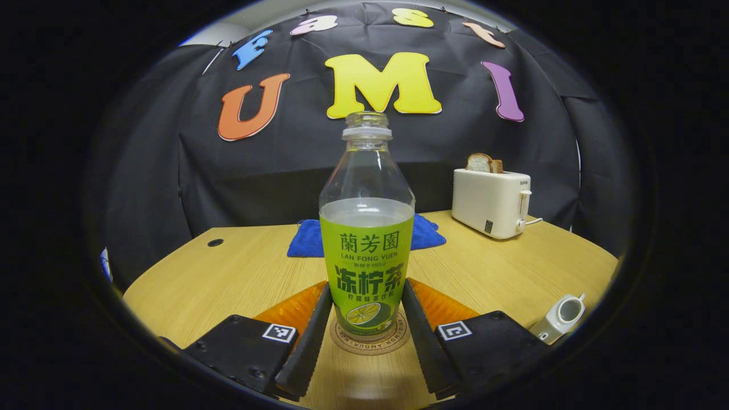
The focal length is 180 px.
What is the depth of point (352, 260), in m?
0.09
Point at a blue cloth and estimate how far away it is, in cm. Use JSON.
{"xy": [304, 246], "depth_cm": 34.5}
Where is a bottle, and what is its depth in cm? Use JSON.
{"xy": [365, 198], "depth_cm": 9.1}
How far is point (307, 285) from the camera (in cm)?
23.2
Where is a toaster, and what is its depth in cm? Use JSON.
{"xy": [492, 194], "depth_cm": 29.9}
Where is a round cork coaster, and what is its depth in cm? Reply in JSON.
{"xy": [393, 337], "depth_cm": 12.5}
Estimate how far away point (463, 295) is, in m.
0.18
